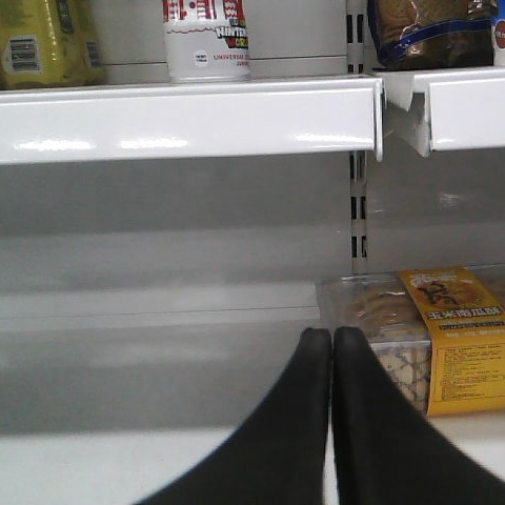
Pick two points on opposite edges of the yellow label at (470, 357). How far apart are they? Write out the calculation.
Physical size ≈ 14.8 cm
Opposite edges: (452, 267), (481, 410)
Size in the image = √((481 - 452)² + (410 - 267)²) = 146 px
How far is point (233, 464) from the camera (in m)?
0.07
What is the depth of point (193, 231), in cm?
62.7
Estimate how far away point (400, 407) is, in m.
0.08
